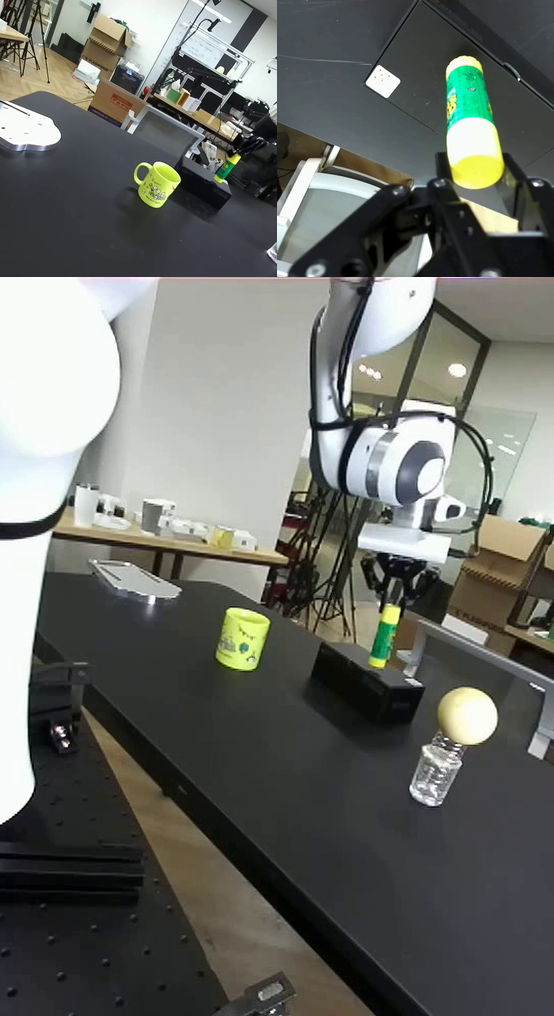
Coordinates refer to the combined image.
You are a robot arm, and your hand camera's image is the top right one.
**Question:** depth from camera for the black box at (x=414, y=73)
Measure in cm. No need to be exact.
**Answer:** About 26cm.

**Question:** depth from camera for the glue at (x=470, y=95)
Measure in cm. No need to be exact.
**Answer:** About 19cm.

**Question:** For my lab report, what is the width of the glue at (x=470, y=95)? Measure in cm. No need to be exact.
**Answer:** 3cm or so.

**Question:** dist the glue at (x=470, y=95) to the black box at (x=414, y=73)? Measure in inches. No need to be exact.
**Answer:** Roughly 3in in a straight line.

